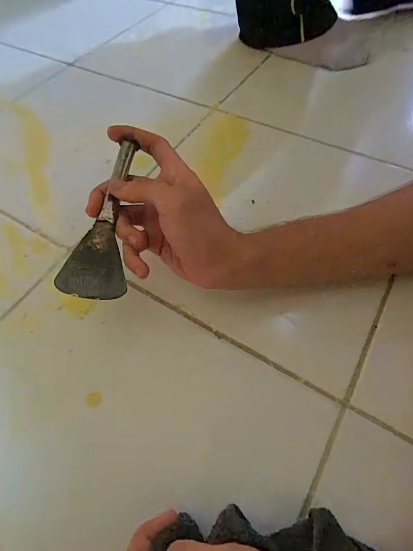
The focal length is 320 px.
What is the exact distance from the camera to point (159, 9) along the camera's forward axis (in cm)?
68.1

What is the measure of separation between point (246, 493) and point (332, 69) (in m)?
0.59

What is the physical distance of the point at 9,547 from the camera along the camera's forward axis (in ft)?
0.70

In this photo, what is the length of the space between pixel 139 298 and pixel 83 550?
7.35 inches

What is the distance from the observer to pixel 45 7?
76.5 cm

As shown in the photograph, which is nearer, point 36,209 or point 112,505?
point 112,505

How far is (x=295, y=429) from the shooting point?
27.4 centimetres

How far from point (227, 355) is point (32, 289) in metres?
0.20

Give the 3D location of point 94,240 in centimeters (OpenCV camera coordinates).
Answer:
(-8.8, -2.8, 25.2)

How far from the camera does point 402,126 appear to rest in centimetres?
49.8

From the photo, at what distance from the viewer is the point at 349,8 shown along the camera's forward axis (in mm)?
606

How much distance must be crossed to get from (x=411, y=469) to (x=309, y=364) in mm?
101

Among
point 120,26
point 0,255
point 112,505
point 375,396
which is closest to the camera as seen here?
point 112,505

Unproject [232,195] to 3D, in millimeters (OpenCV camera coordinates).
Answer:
(31, -92, 371)

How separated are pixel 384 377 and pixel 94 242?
0.876 ft

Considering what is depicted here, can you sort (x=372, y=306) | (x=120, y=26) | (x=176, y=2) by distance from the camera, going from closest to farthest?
(x=372, y=306)
(x=176, y=2)
(x=120, y=26)

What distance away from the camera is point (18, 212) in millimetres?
373

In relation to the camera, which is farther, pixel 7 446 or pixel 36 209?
pixel 36 209

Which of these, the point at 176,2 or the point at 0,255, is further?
the point at 176,2

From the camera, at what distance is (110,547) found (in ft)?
0.72

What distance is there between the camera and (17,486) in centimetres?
24.1

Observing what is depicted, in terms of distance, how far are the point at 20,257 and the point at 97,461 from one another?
8.57 inches

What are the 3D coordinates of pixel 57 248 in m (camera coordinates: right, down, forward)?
(-0.160, -0.029, 0.346)
